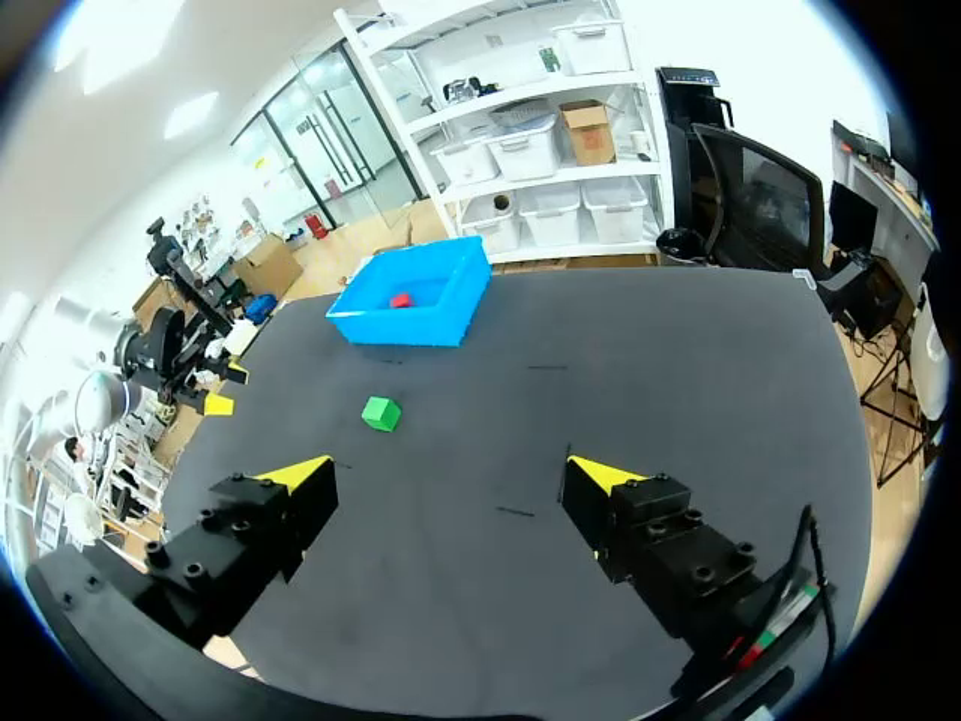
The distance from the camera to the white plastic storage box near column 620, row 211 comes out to 1.21 m.
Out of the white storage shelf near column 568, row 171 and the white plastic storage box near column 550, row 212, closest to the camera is the white storage shelf.
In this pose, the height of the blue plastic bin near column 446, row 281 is 0.07 m.
